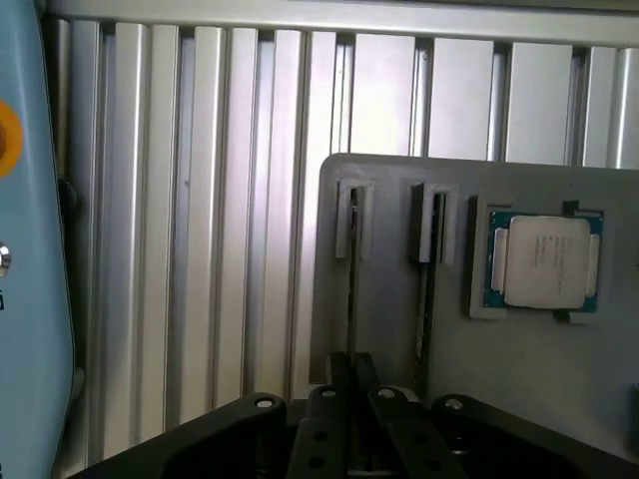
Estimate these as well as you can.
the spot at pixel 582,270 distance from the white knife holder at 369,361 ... not visible
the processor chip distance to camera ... 18 centimetres
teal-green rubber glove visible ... false
